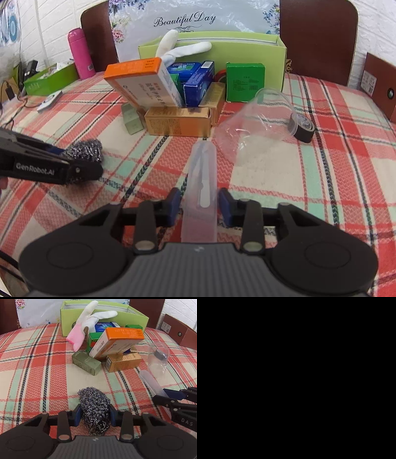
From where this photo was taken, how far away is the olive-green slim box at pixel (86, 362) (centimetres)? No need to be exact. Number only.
20
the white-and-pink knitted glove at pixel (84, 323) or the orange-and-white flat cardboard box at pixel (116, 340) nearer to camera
orange-and-white flat cardboard box
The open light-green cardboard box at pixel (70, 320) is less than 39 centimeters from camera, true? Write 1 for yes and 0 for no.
1
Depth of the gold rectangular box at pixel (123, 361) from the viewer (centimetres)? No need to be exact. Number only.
21
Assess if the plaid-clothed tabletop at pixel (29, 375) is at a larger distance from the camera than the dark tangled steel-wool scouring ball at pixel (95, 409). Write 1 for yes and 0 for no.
1
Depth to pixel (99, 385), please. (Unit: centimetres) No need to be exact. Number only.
20
